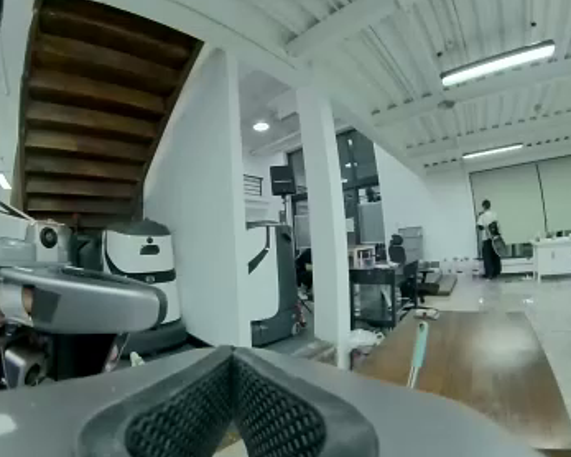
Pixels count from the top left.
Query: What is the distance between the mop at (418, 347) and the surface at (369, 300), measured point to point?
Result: about 2.82 m
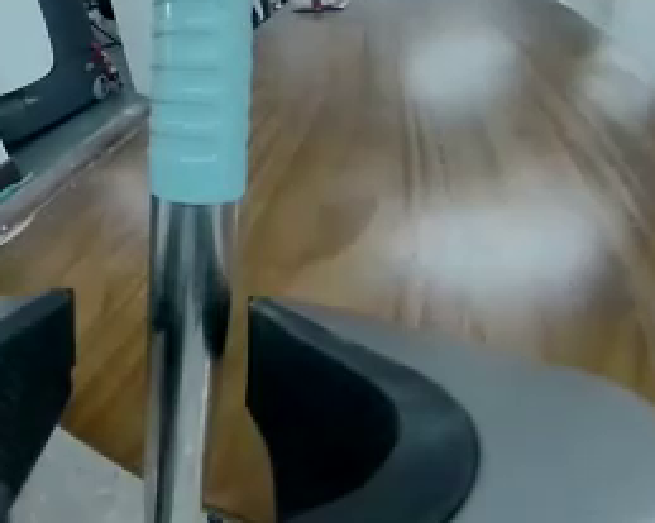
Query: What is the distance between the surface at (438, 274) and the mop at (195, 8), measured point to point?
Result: about 0.21 m
